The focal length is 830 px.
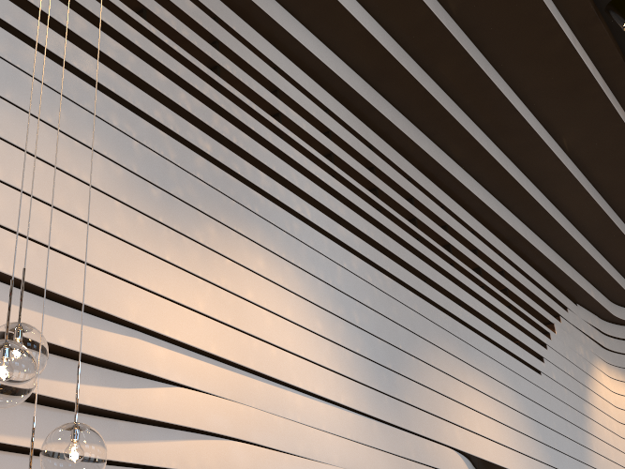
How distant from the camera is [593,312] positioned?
1004 cm

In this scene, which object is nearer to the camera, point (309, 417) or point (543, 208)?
point (309, 417)

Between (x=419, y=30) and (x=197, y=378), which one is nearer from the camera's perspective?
(x=197, y=378)

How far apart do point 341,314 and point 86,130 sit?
2.03 metres

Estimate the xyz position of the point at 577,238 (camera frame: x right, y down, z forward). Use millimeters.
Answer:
(2698, 52, 8749)

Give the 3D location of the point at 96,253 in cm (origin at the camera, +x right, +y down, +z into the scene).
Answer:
(-88, 8, 330)

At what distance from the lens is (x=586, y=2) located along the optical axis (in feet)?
21.0

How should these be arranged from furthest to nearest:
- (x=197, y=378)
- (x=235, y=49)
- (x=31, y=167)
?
(x=235, y=49)
(x=197, y=378)
(x=31, y=167)

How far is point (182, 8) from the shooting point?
15.0 feet

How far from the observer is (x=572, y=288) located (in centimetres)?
935

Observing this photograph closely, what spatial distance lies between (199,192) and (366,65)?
2365 millimetres

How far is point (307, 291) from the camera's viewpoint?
4.64m

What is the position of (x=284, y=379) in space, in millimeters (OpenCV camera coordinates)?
(-143, 736, 4171)

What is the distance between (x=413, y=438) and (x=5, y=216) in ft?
10.4

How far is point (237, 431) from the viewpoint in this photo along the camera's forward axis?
3.73m

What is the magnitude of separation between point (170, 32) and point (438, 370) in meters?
2.95

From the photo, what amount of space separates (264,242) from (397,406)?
1.47 m

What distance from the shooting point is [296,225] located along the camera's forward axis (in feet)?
15.7

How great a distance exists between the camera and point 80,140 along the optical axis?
3.43m

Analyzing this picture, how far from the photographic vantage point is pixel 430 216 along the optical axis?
6897 millimetres

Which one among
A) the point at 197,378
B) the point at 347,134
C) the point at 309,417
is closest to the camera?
the point at 197,378

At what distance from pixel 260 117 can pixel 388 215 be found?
5.09 feet

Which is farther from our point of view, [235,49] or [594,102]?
[594,102]
